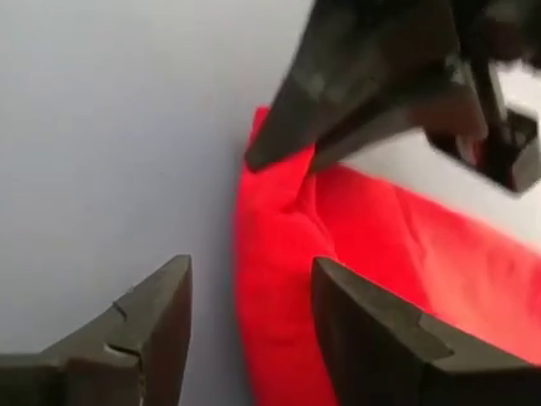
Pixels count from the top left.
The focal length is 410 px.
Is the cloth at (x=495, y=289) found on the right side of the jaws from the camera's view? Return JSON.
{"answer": true}
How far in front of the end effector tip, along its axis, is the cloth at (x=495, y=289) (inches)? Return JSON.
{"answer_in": 2.8}
